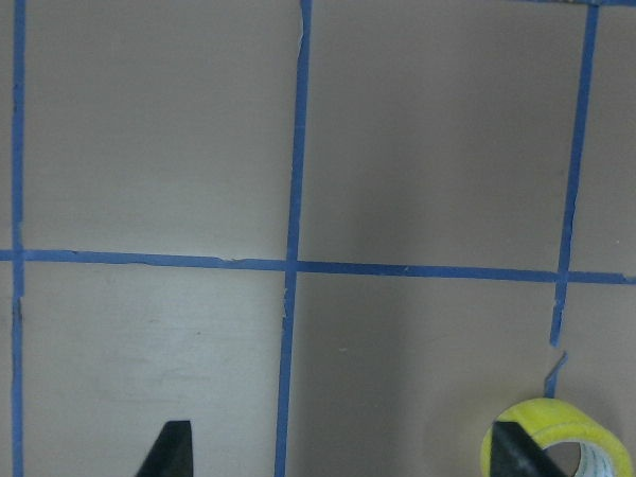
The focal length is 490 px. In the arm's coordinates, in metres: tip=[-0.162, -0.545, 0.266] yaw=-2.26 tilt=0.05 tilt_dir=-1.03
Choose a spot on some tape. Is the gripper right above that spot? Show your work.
Tape: at (552, 421)
Spot straight below the gripper: (311, 299)
Offset right in the picture: about 0.198 m
Offset up in the picture: about -0.100 m
Picture right, in the arm's axes = (cos(yaw), sin(yaw)) = (cos(-2.26), sin(-2.26)) = (-0.636, -0.772)
Picture up, in the arm's axes = (-sin(yaw), cos(yaw)) = (0.772, -0.636)
Move = offset right * picture right + offset up * picture up = 0.198 * (-0.636, -0.772) + (-0.100) * (0.772, -0.636) = (-0.203, -0.089) m
Goal = tip + move = (-0.162, -0.545) + (-0.203, -0.089) = (-0.365, -0.634) m
Length of the move = sqrt((-0.203)^2 + (-0.089)^2) = 0.222 m
Lined up (within 0.02 m)? 0.222 >= 0.02, so no
